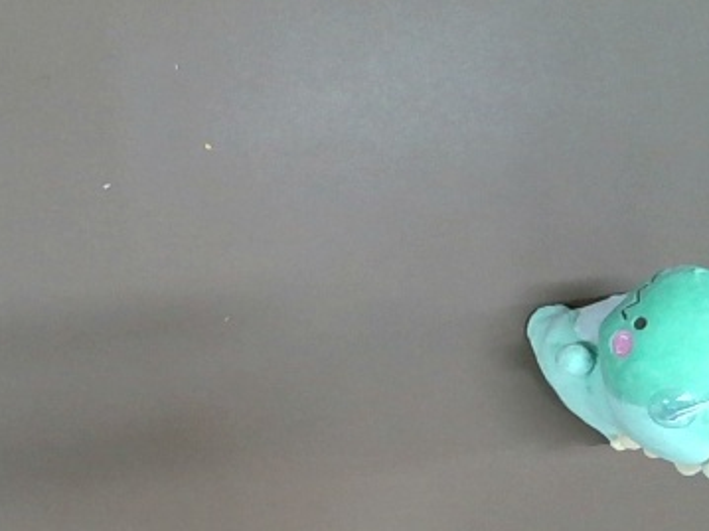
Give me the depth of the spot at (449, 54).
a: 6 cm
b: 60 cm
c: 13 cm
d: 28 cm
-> b
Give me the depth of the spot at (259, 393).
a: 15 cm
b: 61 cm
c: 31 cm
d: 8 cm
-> b
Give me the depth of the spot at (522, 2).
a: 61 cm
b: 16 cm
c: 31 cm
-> a
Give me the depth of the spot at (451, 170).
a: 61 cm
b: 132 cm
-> a
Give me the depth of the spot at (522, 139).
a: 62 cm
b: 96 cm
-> a
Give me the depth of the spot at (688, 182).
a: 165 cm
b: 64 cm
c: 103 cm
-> b
